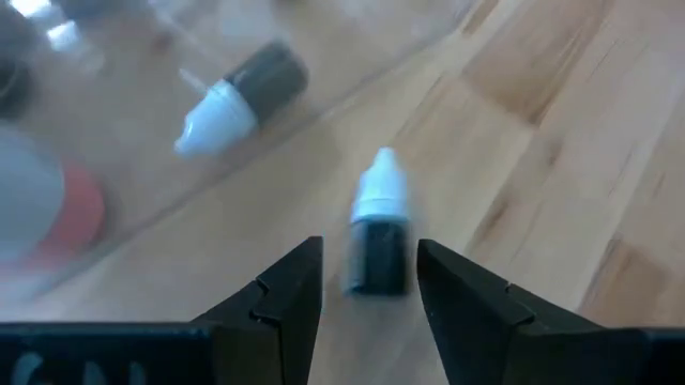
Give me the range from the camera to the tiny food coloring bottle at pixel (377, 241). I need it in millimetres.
109
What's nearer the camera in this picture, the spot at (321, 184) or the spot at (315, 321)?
spot at (315, 321)
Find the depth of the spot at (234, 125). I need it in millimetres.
112
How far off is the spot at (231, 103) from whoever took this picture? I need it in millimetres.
110
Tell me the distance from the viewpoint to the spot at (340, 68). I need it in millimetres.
137
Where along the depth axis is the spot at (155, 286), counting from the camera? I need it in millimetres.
108
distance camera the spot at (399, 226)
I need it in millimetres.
110
